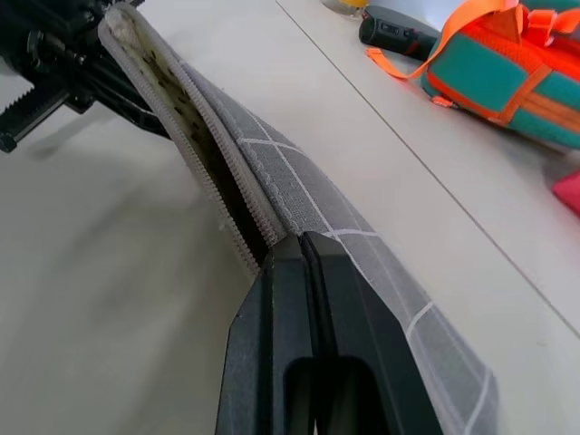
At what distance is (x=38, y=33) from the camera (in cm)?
15.7

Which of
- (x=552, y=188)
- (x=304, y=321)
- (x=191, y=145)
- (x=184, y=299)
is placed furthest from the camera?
(x=552, y=188)

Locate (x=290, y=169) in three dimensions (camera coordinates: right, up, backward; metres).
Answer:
(0.002, 0.016, -0.120)

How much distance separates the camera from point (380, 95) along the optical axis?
0.397m

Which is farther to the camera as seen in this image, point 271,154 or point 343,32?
point 343,32

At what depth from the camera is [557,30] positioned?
0.403m

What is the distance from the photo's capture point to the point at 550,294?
26.0cm

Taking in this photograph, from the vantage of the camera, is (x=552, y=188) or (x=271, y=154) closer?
(x=271, y=154)

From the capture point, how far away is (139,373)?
139 mm

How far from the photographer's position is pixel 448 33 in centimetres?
39.7

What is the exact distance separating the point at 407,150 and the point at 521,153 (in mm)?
185

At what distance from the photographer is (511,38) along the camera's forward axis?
37.2cm

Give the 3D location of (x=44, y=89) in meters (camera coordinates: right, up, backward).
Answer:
(-0.108, 0.058, -0.159)

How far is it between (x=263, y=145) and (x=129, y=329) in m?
0.097

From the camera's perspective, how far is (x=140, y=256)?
0.170 metres

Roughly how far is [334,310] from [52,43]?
0.577ft

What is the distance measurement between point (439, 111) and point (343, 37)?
17.1 cm

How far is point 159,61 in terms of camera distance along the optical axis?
0.419 ft

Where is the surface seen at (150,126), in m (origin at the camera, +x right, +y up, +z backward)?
(-0.063, 0.043, -0.167)

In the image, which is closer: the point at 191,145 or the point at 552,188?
the point at 191,145

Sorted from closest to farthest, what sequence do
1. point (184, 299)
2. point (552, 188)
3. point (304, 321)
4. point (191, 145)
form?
point (304, 321) < point (191, 145) < point (184, 299) < point (552, 188)

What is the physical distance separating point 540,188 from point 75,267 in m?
0.425

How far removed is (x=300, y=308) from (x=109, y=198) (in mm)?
154
